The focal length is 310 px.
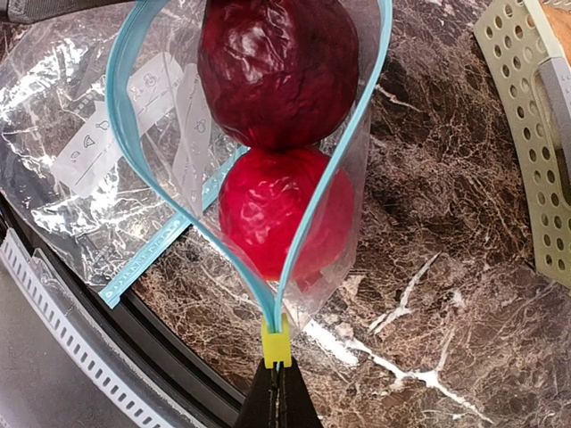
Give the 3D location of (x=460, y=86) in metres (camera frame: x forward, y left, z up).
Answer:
(0.175, -0.129, 0.090)

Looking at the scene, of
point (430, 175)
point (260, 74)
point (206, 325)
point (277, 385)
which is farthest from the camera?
point (206, 325)

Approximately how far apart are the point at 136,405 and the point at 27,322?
16.2cm

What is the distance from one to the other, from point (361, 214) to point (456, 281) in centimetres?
8.5

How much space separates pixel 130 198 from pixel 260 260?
138 mm

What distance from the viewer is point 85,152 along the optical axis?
221 millimetres

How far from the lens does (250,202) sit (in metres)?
0.133

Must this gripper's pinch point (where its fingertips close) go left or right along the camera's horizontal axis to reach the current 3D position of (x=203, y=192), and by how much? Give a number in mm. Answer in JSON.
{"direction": "left", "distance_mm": 50}

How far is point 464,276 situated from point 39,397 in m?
0.485

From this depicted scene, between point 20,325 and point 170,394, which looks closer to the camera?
point 170,394

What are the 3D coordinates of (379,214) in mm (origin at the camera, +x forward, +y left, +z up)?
(191, -66, 0)

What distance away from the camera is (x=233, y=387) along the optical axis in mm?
216

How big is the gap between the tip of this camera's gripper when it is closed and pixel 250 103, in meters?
0.102

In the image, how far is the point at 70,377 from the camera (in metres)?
0.245

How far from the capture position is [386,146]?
0.187 metres

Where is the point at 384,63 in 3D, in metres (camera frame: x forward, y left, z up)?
(0.183, -0.074, 0.103)

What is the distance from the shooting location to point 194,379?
0.220m

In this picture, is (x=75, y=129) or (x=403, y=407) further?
(x=75, y=129)

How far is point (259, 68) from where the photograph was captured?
4.45 inches

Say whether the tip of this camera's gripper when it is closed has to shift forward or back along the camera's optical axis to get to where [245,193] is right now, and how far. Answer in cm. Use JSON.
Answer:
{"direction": "forward", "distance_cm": 4.0}

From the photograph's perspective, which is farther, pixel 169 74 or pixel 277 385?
pixel 169 74

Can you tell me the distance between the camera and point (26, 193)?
9.27 inches

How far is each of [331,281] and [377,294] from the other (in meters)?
0.034

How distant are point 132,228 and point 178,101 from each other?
4.04 inches

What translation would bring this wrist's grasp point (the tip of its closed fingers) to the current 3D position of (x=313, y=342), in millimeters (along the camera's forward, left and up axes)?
(110, -26, -39)

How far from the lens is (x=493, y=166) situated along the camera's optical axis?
175 mm

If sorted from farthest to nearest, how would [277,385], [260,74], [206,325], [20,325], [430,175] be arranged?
[20,325] → [206,325] → [430,175] → [260,74] → [277,385]
